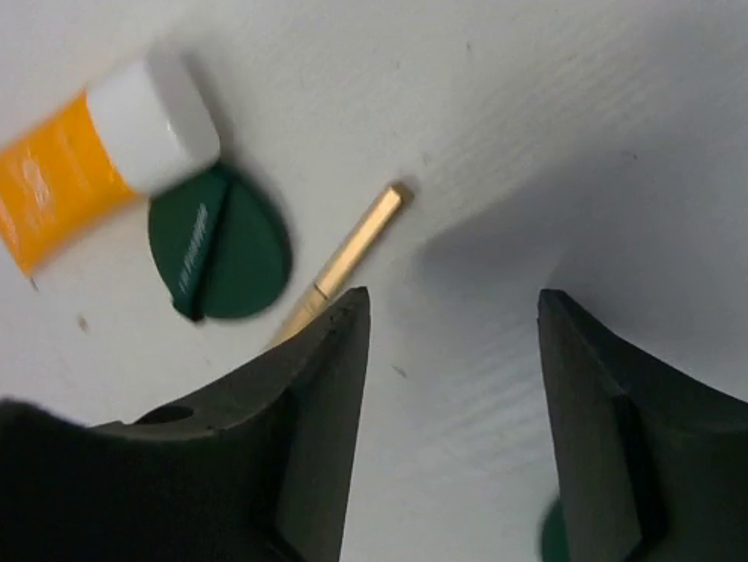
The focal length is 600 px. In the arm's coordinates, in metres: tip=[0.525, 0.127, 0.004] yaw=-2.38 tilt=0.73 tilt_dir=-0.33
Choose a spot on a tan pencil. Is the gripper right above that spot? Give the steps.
Tan pencil: pixel (353, 247)
Going straight down, the gripper lands at: (465, 293)
Error right in the image ≈ -0.031 m
Error up in the image ≈ 0.011 m
Image right, in the arm's axes = (cos(yaw), sin(yaw)) = (cos(-2.38), sin(-2.38)) = (-0.724, -0.690)
Image up, in the arm's axes = (-sin(yaw), cos(yaw)) = (0.690, -0.724)
Move = error right * image right + error up * image up = -0.031 * (-0.724, -0.690) + 0.011 * (0.690, -0.724) = (0.030, 0.013) m
Goal = tip + move = (0.525, 0.127) + (0.030, 0.013) = (0.555, 0.140) m
Length of the move = sqrt(0.030^2 + 0.013^2) = 0.033 m
Lined up (within 0.02 m)? 0.033 >= 0.02, so no
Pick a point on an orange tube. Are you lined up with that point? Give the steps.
Orange tube: pixel (88, 156)
Going straight down, the gripper lands at: (465, 293)
Error right in the image ≈ -0.106 m
Error up in the image ≈ 0.036 m
Image right, in the arm's axes = (cos(yaw), sin(yaw)) = (cos(-2.38), sin(-2.38)) = (-0.724, -0.690)
Image up, in the arm's axes = (-sin(yaw), cos(yaw)) = (0.690, -0.724)
Move = error right * image right + error up * image up = -0.106 * (-0.724, -0.690) + 0.036 * (0.690, -0.724) = (0.102, 0.047) m
Goal = tip + move = (0.525, 0.127) + (0.102, 0.047) = (0.627, 0.174) m
Length of the move = sqrt(0.102^2 + 0.047^2) = 0.112 m
Lined up (within 0.02 m)? 0.112 >= 0.02, so no
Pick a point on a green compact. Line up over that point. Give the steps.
Green compact: pixel (551, 546)
Going straight down, the gripper lands at: (465, 293)
Error right in the image ≈ 0.025 m
Error up in the image ≈ -0.072 m
Image right, in the arm's axes = (cos(yaw), sin(yaw)) = (cos(-2.38), sin(-2.38)) = (-0.724, -0.690)
Image up, in the arm's axes = (-sin(yaw), cos(yaw)) = (0.690, -0.724)
Move = error right * image right + error up * image up = 0.025 * (-0.724, -0.690) + (-0.072) * (0.690, -0.724) = (-0.068, 0.035) m
Goal = tip + move = (0.525, 0.127) + (-0.068, 0.035) = (0.457, 0.162) m
Length of the move = sqrt((-0.068)^2 + 0.035^2) = 0.076 m
Already lined up (within 0.02 m)? 0.076 >= 0.02, so no
